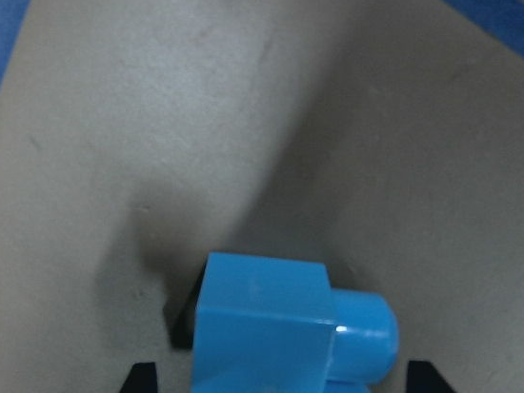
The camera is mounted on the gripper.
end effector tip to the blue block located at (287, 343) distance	1.9 in
